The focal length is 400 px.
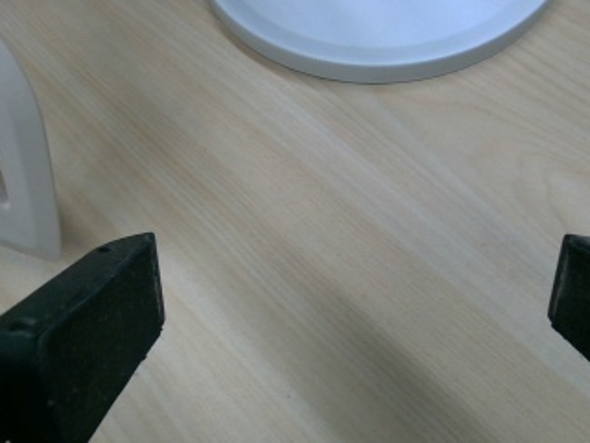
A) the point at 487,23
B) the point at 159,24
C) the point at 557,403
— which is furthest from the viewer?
the point at 159,24

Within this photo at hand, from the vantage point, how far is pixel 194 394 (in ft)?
0.521

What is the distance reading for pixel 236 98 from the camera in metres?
0.203

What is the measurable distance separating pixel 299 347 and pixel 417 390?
0.156 feet

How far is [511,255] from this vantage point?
0.160 meters

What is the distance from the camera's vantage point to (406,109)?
0.618 feet

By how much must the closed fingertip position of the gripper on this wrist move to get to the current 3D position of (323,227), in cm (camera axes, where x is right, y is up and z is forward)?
(-0.3, 0.4, 6.3)

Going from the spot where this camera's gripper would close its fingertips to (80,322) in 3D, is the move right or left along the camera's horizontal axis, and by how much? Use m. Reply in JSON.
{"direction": "left", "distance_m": 0.049}

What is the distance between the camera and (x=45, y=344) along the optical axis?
0.187 ft

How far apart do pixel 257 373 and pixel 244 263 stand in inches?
1.78

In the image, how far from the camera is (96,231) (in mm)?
188

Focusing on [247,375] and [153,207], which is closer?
[247,375]

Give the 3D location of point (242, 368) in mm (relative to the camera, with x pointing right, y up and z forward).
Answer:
(-20, -58, 160)

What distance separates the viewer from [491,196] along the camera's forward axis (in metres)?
0.169

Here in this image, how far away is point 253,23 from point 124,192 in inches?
4.15

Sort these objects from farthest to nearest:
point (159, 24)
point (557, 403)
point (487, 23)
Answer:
point (159, 24)
point (487, 23)
point (557, 403)

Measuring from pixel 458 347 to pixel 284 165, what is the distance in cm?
10.7

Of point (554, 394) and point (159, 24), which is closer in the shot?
point (554, 394)

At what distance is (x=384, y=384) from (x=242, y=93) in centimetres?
15.0

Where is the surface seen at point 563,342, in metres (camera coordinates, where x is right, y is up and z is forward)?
(0.103, -0.046, 0.147)

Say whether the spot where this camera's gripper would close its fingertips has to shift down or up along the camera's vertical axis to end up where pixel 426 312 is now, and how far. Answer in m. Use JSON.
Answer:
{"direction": "down", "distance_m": 0.030}

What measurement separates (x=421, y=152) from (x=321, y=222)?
0.185ft

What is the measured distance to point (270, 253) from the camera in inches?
6.83

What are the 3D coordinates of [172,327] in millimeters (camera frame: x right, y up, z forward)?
(-50, -44, 169)

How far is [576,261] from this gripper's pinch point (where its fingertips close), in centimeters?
5.3

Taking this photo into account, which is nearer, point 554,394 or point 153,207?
point 554,394

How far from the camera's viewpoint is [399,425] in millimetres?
145
